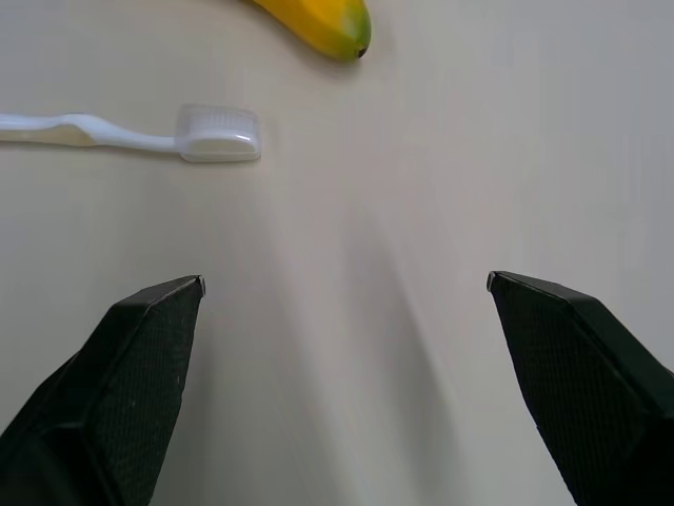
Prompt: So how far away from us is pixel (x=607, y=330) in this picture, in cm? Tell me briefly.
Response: The camera's distance to pixel (x=607, y=330) comes out to 6.6 centimetres.

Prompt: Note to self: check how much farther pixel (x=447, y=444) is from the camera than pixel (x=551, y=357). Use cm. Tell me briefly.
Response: Relative to pixel (x=551, y=357), pixel (x=447, y=444) is further back by 5.6 centimetres.

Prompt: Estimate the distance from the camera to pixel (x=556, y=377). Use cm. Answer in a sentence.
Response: From the viewpoint of this photo, pixel (x=556, y=377) is 7.3 centimetres away.

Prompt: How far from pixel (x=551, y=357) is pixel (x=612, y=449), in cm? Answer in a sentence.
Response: A string stretched from pixel (x=612, y=449) to pixel (x=551, y=357) would measure 1.8 centimetres.

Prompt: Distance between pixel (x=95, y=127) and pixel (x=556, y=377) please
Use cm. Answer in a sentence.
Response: Measured point to point, pixel (x=95, y=127) and pixel (x=556, y=377) are 16.8 centimetres apart.

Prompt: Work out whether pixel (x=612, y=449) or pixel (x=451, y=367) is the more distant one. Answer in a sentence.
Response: In terms of distance to the camera, between pixel (x=612, y=449) and pixel (x=451, y=367) the larger belongs to pixel (x=451, y=367).

